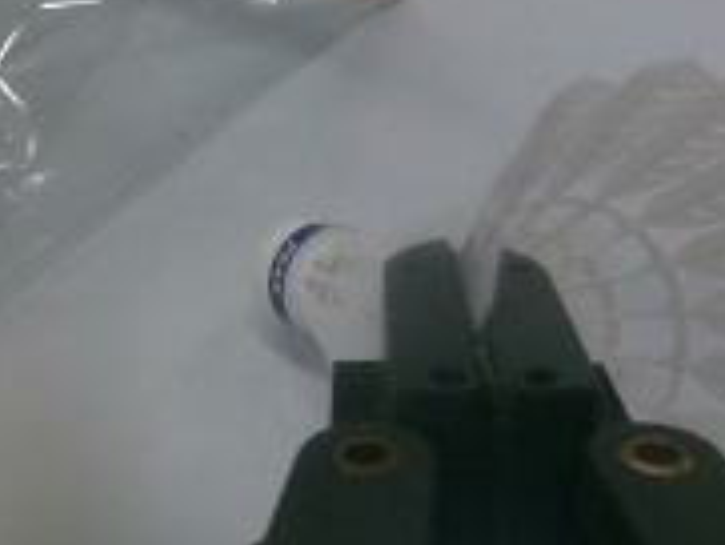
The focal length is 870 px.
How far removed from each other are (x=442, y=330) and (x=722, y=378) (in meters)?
0.08

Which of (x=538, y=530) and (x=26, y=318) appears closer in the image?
(x=538, y=530)

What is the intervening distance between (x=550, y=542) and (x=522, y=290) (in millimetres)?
34

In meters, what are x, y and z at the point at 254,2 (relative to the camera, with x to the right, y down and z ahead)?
(-0.038, -0.097, 0.311)

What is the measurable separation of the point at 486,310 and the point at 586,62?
0.568 feet

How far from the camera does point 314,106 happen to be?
266 mm

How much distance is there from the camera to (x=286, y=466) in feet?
0.62

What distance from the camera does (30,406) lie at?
8.52 inches

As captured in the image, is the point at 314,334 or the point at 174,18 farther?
the point at 174,18

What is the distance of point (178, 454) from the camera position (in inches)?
7.76

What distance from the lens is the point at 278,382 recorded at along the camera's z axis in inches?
8.00

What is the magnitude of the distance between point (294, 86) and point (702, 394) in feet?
0.55

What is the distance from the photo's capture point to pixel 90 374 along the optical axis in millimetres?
218

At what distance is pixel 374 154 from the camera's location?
0.24 meters

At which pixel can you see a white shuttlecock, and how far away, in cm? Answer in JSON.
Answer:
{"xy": [314, 278], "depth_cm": 18.9}

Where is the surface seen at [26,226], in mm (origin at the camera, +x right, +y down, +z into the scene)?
(-100, -14, 261)

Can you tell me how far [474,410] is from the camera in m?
0.08

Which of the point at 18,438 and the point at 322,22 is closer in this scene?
the point at 18,438
